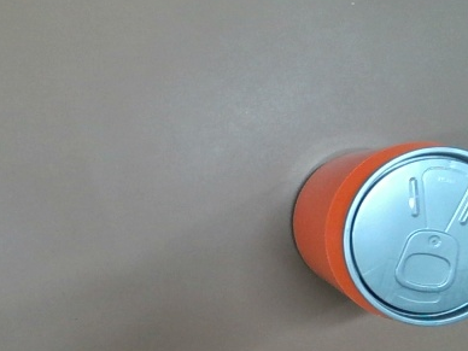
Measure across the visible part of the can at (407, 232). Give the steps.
Real size ≈ 16.4 cm
Endpoints: (385, 317), (431, 143)
Size in pixels = √((431 − 385)² + (317 − 143)²) = 180 px
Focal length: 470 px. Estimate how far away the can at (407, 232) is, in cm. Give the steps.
Depth = focal length × real size / size in pixels = 470 × 16.4 / 180 = 42.8 cm
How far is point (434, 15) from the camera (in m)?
0.583
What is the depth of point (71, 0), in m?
0.599
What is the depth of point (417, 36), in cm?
58.7
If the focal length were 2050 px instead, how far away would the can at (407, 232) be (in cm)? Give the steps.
Depth = focal length × real size / size in pixels = 2050 × 16.4 / 180 = 186.8 cm
